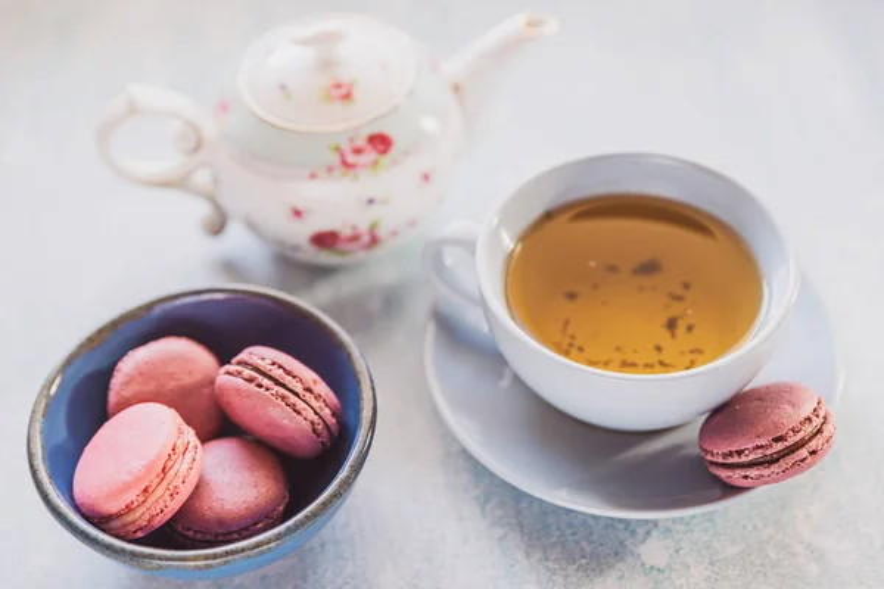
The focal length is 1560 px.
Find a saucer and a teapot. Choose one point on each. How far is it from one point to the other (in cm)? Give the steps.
Saucer: at (590, 448), depth: about 55.0 cm
Teapot: at (323, 133), depth: about 58.3 cm
Gap in the image plane: about 15.0 cm
Depth gap = 58.3 - 55.0 = 3.3 cm
Total distance = sqrt(gap in the image plane^2 + depth gap^2) = sqrt(15.0^2 + 3.3^2) = 15.4 cm
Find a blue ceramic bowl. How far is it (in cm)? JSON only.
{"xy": [226, 339], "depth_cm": 56.9}
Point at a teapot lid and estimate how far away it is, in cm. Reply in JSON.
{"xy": [327, 72], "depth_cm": 59.0}
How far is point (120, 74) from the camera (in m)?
0.746
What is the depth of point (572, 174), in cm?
59.2
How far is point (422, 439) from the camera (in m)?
0.574
